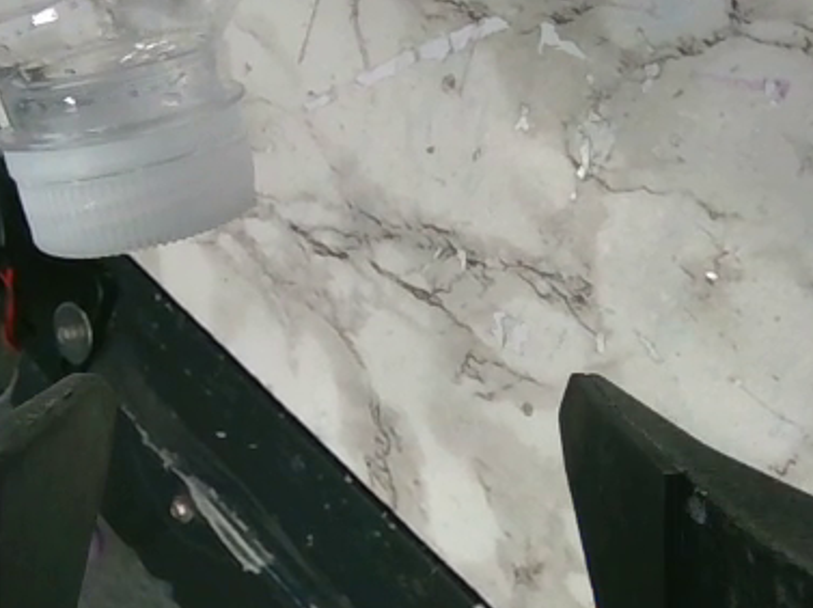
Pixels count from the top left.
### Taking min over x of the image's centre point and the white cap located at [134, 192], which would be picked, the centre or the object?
the object

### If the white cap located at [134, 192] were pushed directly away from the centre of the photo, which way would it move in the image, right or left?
left

